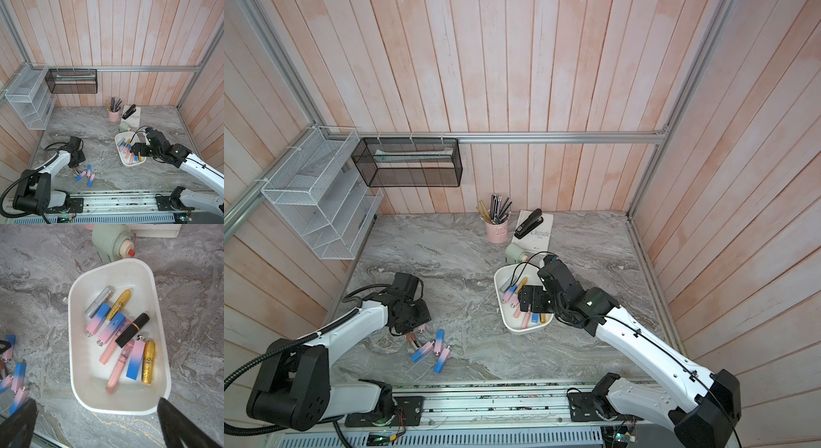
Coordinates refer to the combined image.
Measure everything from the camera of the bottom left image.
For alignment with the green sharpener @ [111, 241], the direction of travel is right.
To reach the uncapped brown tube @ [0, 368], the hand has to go left.
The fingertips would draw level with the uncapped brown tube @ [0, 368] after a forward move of 23.6 cm.
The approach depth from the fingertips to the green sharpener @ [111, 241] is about 21.2 cm.
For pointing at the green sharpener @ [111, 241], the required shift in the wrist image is up.
